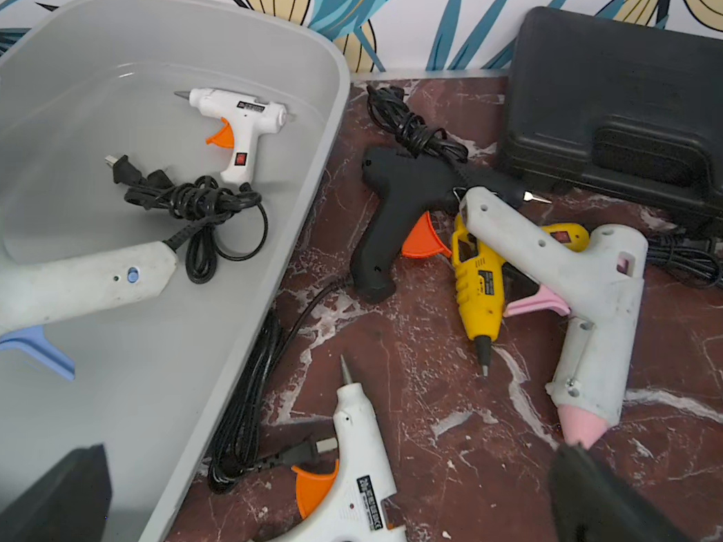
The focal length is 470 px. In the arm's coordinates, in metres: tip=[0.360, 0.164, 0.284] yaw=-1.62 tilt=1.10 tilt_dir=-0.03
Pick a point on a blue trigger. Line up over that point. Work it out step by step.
Blue trigger: at (25, 340)
Going straight down, the gripper lands at: (342, 540)
Offset right in the picture ≈ -0.198 m
Offset up in the picture ≈ 0.094 m
Picture right, in the arm's axes = (cos(yaw), sin(yaw)) = (cos(-1.62), sin(-1.62)) = (-0.049, -0.999)
Picture up, in the arm's axes = (-sin(yaw), cos(yaw)) = (0.999, -0.049)
Move = offset right × picture right + offset up × picture up = -0.198 × (-0.049, -0.999) + 0.094 × (0.999, -0.049) = (0.104, 0.193) m
Target = tip + move = (0.360, 0.164) + (0.104, 0.193) = (0.464, 0.357) m
Distance to move = √(0.104² + 0.193²) = 0.219 m
Lined up before moving (within 0.02 m)? 0.219 ≥ 0.02, so no
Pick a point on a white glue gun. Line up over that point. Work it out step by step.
White glue gun: at (251, 118)
Going straight down, the gripper lands at: (342, 540)
Offset right in the picture ≈ -0.087 m
Offset up in the picture ≈ 0.333 m
Picture right, in the arm's axes = (cos(yaw), sin(yaw)) = (cos(-1.62), sin(-1.62)) = (-0.049, -0.999)
Picture up, in the arm's axes = (-sin(yaw), cos(yaw)) = (0.999, -0.049)
Move = offset right × picture right + offset up × picture up = -0.087 × (-0.049, -0.999) + 0.333 × (0.999, -0.049) = (0.337, 0.071) m
Target = tip + move = (0.360, 0.164) + (0.337, 0.071) = (0.697, 0.235) m
Distance to move = √(0.337² + 0.071²) = 0.344 m
Lined up before moving (within 0.02 m)? 0.344 ≥ 0.02, so no
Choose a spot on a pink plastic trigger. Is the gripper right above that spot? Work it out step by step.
Pink plastic trigger: at (545, 299)
Going straight down, the gripper lands at: (342, 540)
Offset right in the picture ≈ 0.161 m
Offset up in the picture ≈ 0.145 m
Picture right, in the arm's axes = (cos(yaw), sin(yaw)) = (cos(-1.62), sin(-1.62)) = (-0.049, -0.999)
Picture up, in the arm's axes = (-sin(yaw), cos(yaw)) = (0.999, -0.049)
Move = offset right × picture right + offset up × picture up = 0.161 × (-0.049, -0.999) + 0.145 × (0.999, -0.049) = (0.137, -0.168) m
Target = tip + move = (0.360, 0.164) + (0.137, -0.168) = (0.497, -0.004) m
Distance to move = √(0.137² + (-0.168)²) = 0.217 m
Lined up (within 0.02 m)? 0.217 ≥ 0.02, so no
